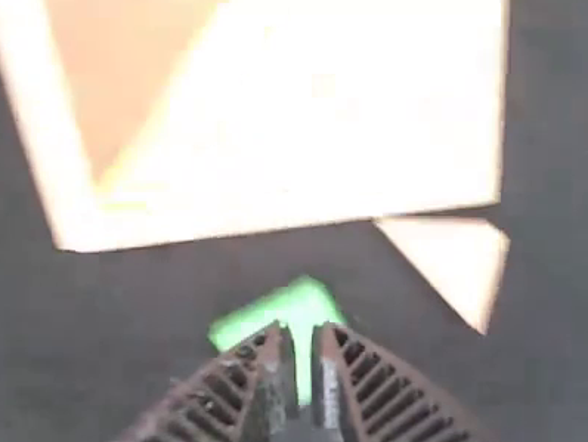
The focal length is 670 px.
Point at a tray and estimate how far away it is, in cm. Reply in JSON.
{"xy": [285, 216], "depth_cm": 20.2}
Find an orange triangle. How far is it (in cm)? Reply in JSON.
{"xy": [108, 27], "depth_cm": 17.1}
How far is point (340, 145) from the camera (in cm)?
19.4
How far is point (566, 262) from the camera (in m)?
0.224
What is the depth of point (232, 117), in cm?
18.7
